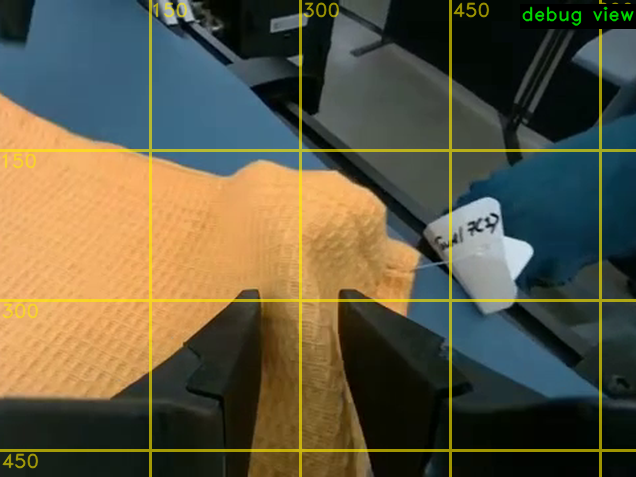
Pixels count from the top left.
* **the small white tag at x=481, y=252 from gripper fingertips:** 59mm
